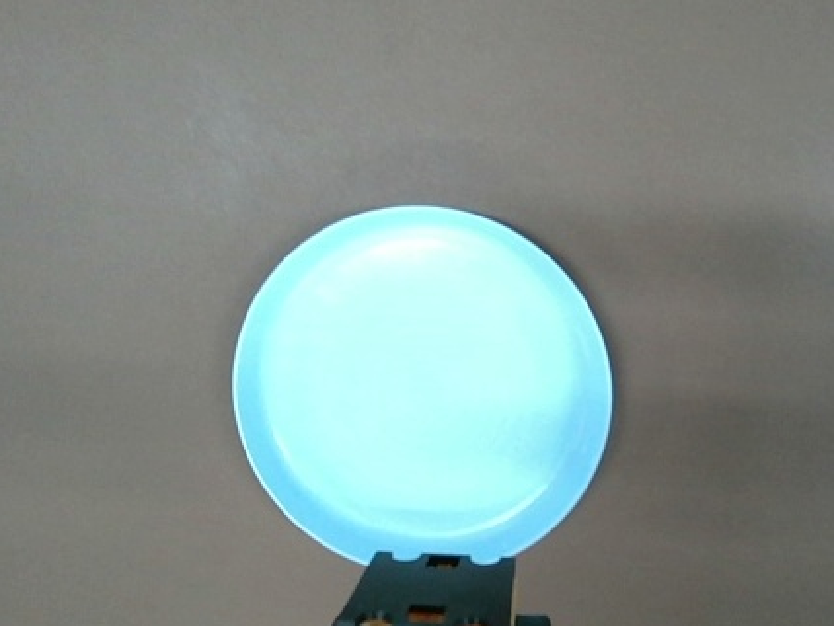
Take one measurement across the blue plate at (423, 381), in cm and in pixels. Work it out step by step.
Physical size ≈ 18.8 cm
Edge pixels: (232, 384), (612, 384)
Size in pixels = 612 - 232 = 380 px
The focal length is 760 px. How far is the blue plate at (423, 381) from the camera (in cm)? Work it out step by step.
Distance from the camera = focal length × physical size / size in pixels = 760 × 18.8 / 380 = 37.6 cm
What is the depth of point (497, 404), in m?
0.383
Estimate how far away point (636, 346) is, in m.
0.380
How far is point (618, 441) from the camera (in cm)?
39.2
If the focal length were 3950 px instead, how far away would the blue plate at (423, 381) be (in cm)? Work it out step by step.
Distance from the camera = focal length × physical size / size in pixels = 3950 × 18.8 / 380 = 195.4 cm
